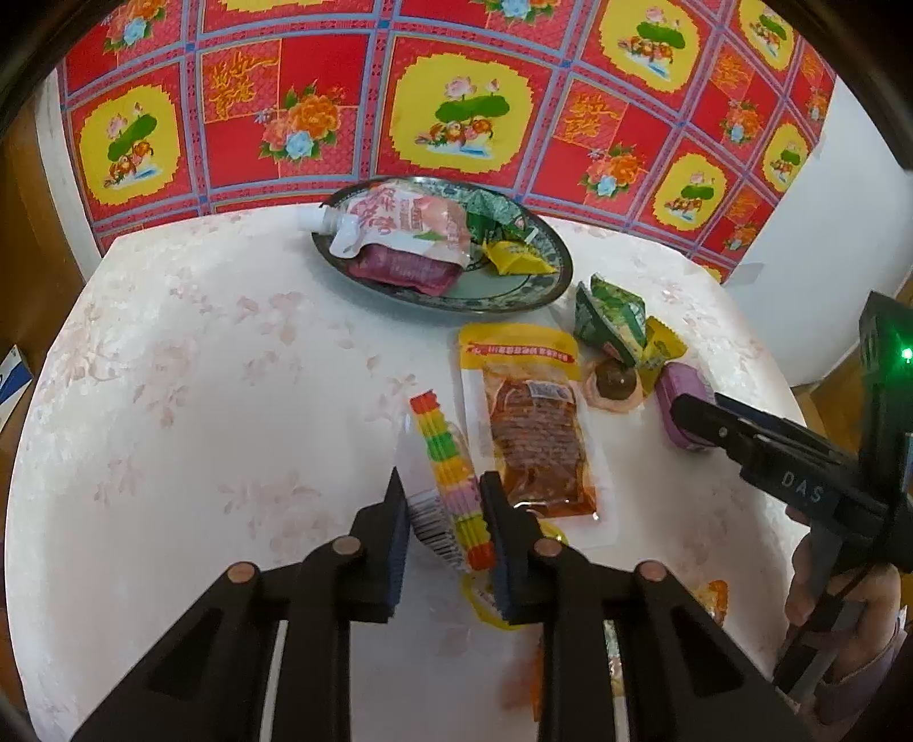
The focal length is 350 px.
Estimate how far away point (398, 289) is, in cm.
18.5
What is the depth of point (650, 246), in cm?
31.7
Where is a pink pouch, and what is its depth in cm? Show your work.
Location: (382, 263)
Edge pixels: (355, 258), (454, 282)
Span in pixels = sqrt((454 - 355)^2 + (282 - 258)^2) = 102 px
True span: about 5.4 cm
Depth = focal length * true span / span in pixels = 350 * 5.4 / 102 = 18.5 cm
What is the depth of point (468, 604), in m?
0.111
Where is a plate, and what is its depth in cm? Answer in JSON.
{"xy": [480, 292], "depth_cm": 20.0}
